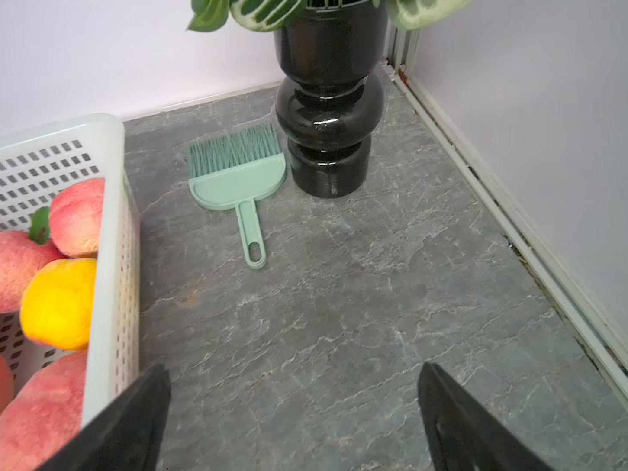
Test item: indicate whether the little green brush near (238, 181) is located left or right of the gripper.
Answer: Left, judging by the image.
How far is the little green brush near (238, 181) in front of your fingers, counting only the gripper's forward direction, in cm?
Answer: 26.7 cm or so.
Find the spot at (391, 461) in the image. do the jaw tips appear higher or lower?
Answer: The jaw tips are higher in the image.
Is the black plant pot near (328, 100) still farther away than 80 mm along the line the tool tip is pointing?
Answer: Yes.
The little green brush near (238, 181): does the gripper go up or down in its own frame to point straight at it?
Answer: It's down in the gripper's frame.
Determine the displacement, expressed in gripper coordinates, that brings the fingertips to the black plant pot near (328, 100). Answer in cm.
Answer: Shift 2.9 cm to the right, 6.1 cm up and 19.8 cm forward.
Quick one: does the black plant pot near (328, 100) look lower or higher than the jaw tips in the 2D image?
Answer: In the 2D image, the black plant pot near (328, 100) appears higher than the jaw tips.
